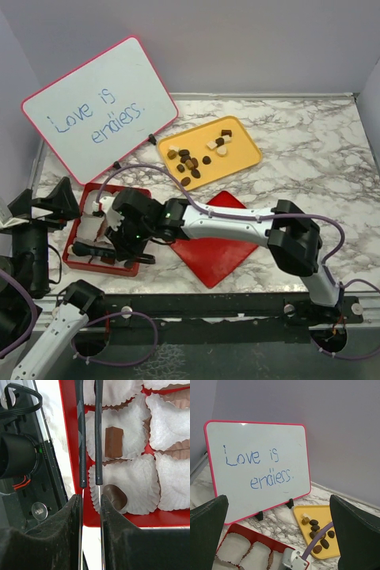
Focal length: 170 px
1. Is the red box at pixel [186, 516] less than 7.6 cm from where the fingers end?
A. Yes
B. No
B
